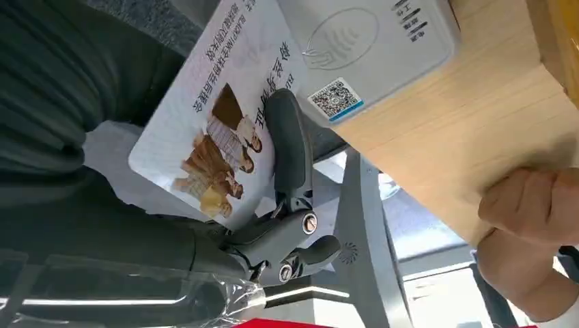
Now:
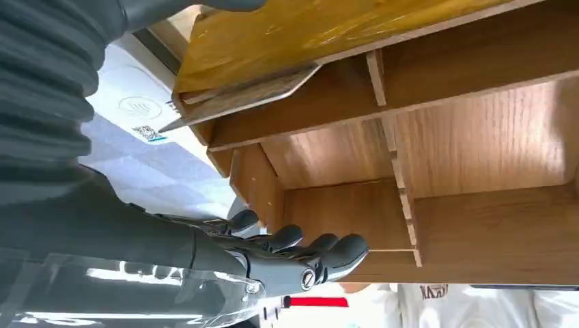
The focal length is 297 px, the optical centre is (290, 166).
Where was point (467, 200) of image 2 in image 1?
out of view
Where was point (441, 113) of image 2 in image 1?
out of view
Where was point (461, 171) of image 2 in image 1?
out of view
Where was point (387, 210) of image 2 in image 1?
out of view
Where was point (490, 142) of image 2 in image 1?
out of view
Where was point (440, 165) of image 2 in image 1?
out of view
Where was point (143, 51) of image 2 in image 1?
out of view
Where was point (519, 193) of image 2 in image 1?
out of view
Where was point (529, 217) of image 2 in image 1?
out of view
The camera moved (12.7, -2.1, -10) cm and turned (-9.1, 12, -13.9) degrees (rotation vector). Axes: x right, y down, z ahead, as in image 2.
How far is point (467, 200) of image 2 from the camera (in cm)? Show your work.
Match in image 1: out of view, so can't triangulate
Depth ≈ 21.7 cm
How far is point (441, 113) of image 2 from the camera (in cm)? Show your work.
Match in image 1: out of view, so can't triangulate
Depth ≈ 17.9 cm
